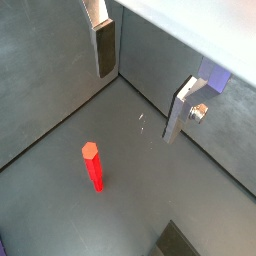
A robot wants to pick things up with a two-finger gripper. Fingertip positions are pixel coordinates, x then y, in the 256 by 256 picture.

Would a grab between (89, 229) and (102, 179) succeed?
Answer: No

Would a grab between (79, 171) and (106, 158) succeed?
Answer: Yes

